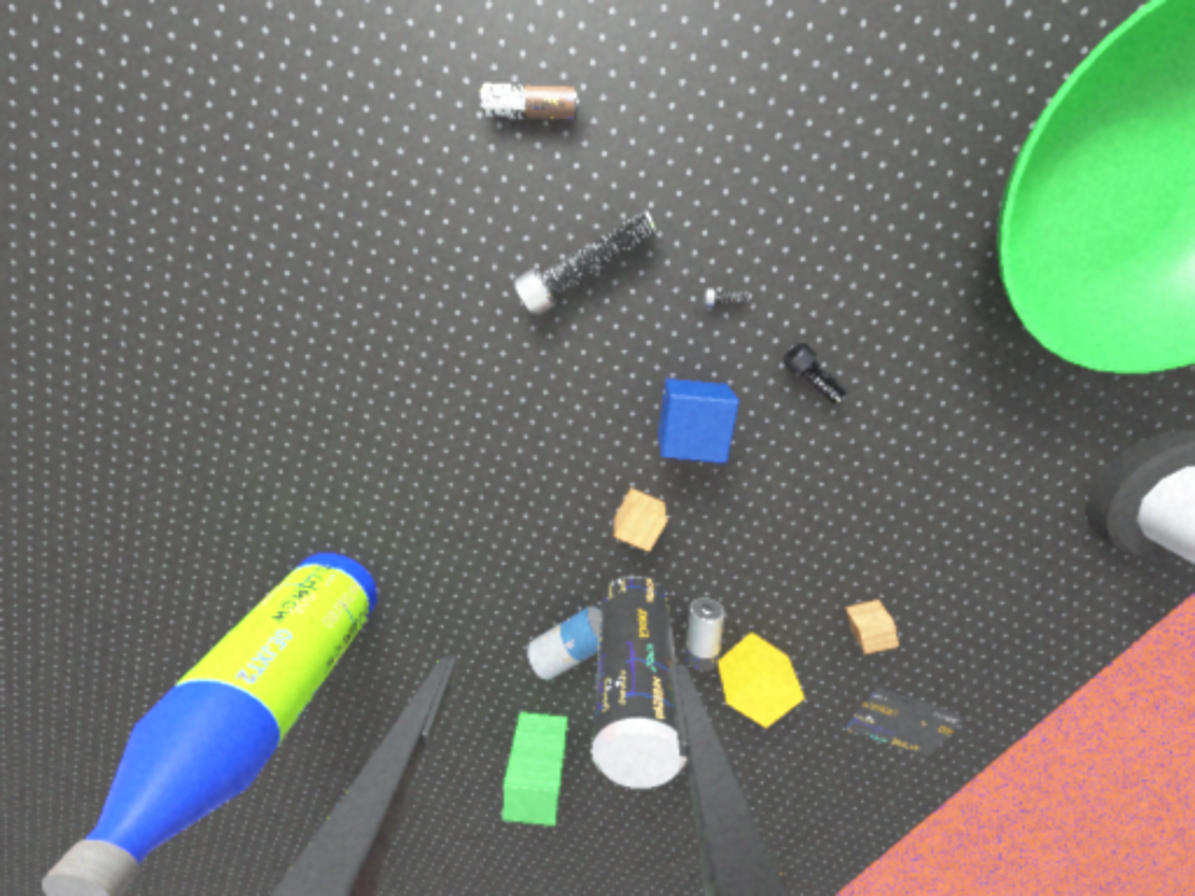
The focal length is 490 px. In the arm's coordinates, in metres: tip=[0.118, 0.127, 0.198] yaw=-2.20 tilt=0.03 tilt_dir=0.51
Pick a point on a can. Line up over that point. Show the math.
Can: at (636, 687)
Going straight down, the gripper lands at: (598, 425)
Error right in the image ≈ 0.029 m
Error up in the image ≈ -0.122 m
Image right, in the arm's axes = (cos(yaw), sin(yaw)) = (cos(-2.20), sin(-2.20)) = (-0.589, -0.808)
Image up, in the arm's axes = (-sin(yaw), cos(yaw)) = (0.808, -0.589)
Move = error right · image right + error up · image up = 0.029 · (-0.589, -0.808) + (-0.122) · (0.808, -0.589) = (-0.116, 0.048) m
Goal = tip + move = (0.118, 0.127) + (-0.116, 0.048) = (0.002, 0.175) m
Distance to move = √((-0.116)² + 0.048²) = 0.126 m
Lined up to begin with (within 0.02 m)? 0.126 ≥ 0.02, so no
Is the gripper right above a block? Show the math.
Block: at (696, 421)
Going straight down, the gripper lands at: (598, 425)
Error right in the image ≈ 0.060 m
Error up in the image ≈ 0.019 m
Image right, in the arm's axes = (cos(yaw), sin(yaw)) = (cos(-2.20), sin(-2.20)) = (-0.589, -0.808)
Image up, in the arm's axes = (-sin(yaw), cos(yaw)) = (0.808, -0.589)
Move = error right · image right + error up · image up = 0.060 · (-0.589, -0.808) + 0.019 · (0.808, -0.589) = (-0.020, -0.060) m
Goal = tip + move = (0.118, 0.127) + (-0.020, -0.060) = (0.098, 0.067) m
Distance to move = √((-0.020)² + (-0.060)²) = 0.063 m
Lined up (within 0.02 m)? 0.063 ≥ 0.02, so no
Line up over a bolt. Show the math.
Bolt: at (577, 267)
Going straight down, the gripper lands at: (598, 425)
Error right in the image ≈ -0.014 m
Error up in the image ≈ 0.102 m
Image right, in the arm's axes = (cos(yaw), sin(yaw)) = (cos(-2.20), sin(-2.20)) = (-0.589, -0.808)
Image up, in the arm's axes = (-sin(yaw), cos(yaw)) = (0.808, -0.589)
Move = error right · image right + error up · image up = -0.014 · (-0.589, -0.808) + 0.102 · (0.808, -0.589) = (0.091, -0.049) m
Goal = tip + move = (0.118, 0.127) + (0.091, -0.049) = (0.209, 0.078) m
Distance to move = √(0.091² + (-0.049)²) = 0.103 m
Lined up to begin with (within 0.02 m)? 0.103 ≥ 0.02, so no
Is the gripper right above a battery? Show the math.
Battery: at (565, 645)
Going straight down, the gripper lands at: (598, 425)
Error right in the image ≈ -0.020 m
Error up in the image ≈ -0.170 m
Image right, in the arm's axes = (cos(yaw), sin(yaw)) = (cos(-2.20), sin(-2.20)) = (-0.589, -0.808)
Image up, in the arm's axes = (-sin(yaw), cos(yaw)) = (0.808, -0.589)
Move = error right · image right + error up · image up = -0.020 · (-0.589, -0.808) + (-0.170) · (0.808, -0.589) = (-0.126, 0.116) m
Goal = tip + move = (0.118, 0.127) + (-0.126, 0.116) = (-0.008, 0.243) m
Distance to move = √((-0.126)² + 0.116²) = 0.171 m
Lined up (within 0.02 m)? 0.171 ≥ 0.02, so no
